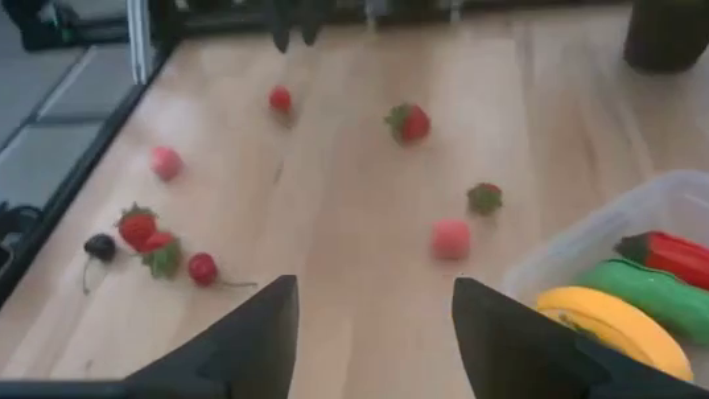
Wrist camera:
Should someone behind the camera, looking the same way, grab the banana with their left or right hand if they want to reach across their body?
left
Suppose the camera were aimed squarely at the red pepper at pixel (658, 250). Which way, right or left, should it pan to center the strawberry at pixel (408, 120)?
left
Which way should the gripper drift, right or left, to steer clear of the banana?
left
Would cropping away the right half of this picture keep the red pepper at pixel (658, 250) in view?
no
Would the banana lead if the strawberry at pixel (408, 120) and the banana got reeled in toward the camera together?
yes
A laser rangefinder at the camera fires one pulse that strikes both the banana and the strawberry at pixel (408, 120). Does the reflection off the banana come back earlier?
yes
